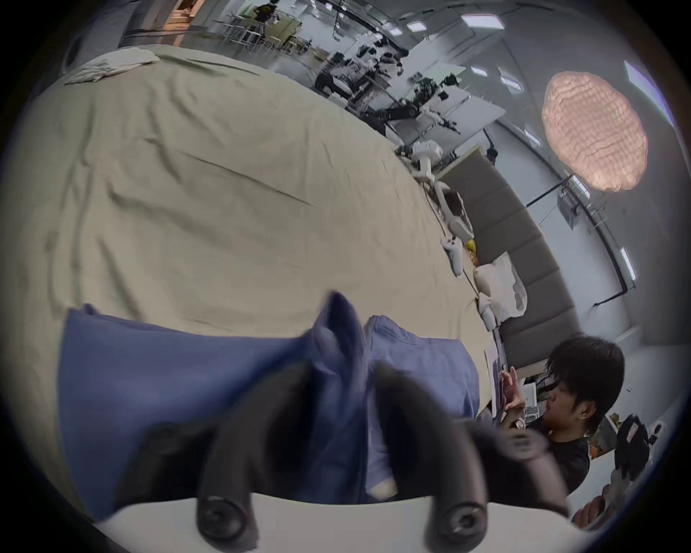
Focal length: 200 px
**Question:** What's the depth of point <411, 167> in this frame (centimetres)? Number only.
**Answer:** 81.1

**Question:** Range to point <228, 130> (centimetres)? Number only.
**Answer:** 20.1

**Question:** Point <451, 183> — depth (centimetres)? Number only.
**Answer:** 102.4

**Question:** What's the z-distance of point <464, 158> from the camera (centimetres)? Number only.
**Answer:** 96.5

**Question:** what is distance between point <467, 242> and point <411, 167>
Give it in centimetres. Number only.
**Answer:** 41.7

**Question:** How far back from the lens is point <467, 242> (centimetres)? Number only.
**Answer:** 76.5

